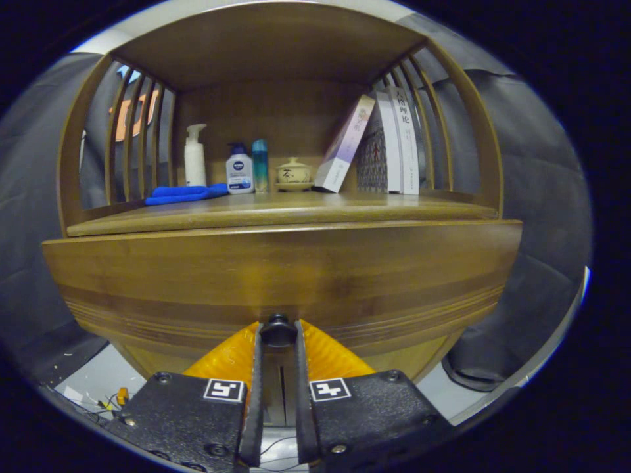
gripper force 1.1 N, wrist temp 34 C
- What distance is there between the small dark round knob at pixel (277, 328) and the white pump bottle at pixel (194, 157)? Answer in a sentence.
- I'd say 0.411 metres.
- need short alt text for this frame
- Gripper at a wooden cabinet's drawer knob
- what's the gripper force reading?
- The gripper force reads 1.1 N.
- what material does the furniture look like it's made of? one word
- Wood
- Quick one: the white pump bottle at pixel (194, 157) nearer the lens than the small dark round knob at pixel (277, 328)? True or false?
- false
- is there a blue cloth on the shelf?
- Yes, on the left side
